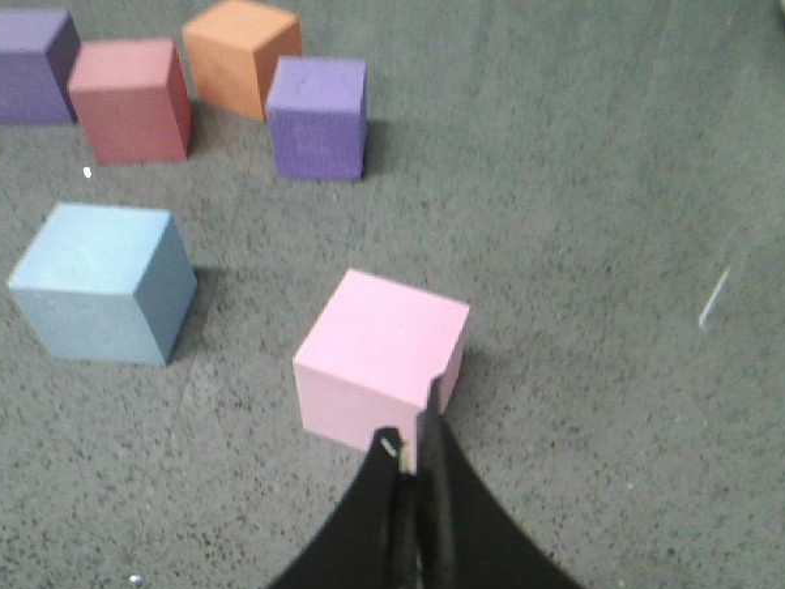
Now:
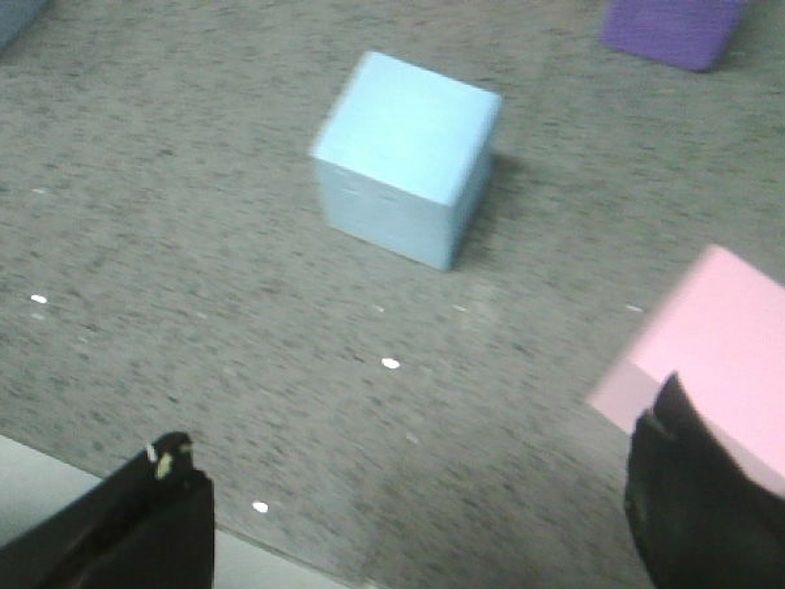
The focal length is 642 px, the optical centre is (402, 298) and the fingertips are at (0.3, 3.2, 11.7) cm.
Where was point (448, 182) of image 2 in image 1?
[133, 278]
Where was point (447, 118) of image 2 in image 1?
[129, 235]
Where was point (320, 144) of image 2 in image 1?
[18, 277]
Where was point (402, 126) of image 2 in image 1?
[89, 248]
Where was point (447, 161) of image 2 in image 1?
[130, 264]
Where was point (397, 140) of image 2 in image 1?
[85, 259]
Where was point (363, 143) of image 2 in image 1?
[56, 267]
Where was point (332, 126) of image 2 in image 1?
[28, 261]
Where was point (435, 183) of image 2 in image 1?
[121, 281]
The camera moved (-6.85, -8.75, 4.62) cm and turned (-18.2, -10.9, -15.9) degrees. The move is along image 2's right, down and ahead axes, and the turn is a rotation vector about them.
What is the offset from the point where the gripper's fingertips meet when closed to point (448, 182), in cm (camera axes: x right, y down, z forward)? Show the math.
In image 1: (133, 278)
Lens distortion: small
Without the rotation = (133, 278) rotated by (18.2, 10.9, 15.9) degrees = (296, 14)
Disparity in y = 14 − 182 = -168 px
Pixels from centre = 14 − 298 = -284 px
Depth = (focal length × move down − pixels from centre × move ahead) / disparity = (642 × (-8.75) − (-284) × 4.62) / (-168) = (-5617.5 − (-1312.08)) / (-168) = -4305.42 / (-168) = 25.6 cm
Right of the camera = (x − centre x) × depth / focal length = (448 − 402) × 25.6 / 642 = 1.8 cm
Down from the camera = (y − centre y) × depth / focal length = (182 − 298) × 25.6 / 642 = -4.6 cm
Offset = (right, down, depth) − fingertips = (1.8, -4.6, 25.6) − (0.3, 3.2, 11.7) = (1.5, -7.8, 13.9) cm
Between the fingers? no
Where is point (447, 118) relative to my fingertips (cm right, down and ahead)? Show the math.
In image 1: (129, 235)
Lens distortion: small
Without the rotation = (129, 235) rotated by (18.2, 10.9, 15.9) degrees = (301, -34)
Disparity in y = -34 − 118 = -152 px
Pixels from centre = -34 − 298 = -332 px
Depth = (focal length × move down − pixels from centre × move ahead) / disparity = (642 × (-8.75) − (-332) × 4.62) / (-152) = (-5617.5 − (-1533.84)) / (-152) = -4083.66 / (-152) = 26.9 cm
Right of the camera = (x − centre x) × depth / focal length = (447 − 402) × 26.9 / 642 = 1.9 cm
Down from the camera = (y − centre y) × depth / focal length = (118 − 298) × 26.9 / 642 = -7.5 cm
Offset = (right, down, depth) − fingertips = (1.9, -7.5, 26.9) − (0.3, 3.2, 11.7) = (1.6, -10.7, 15.2) cm
Between the fingers? no
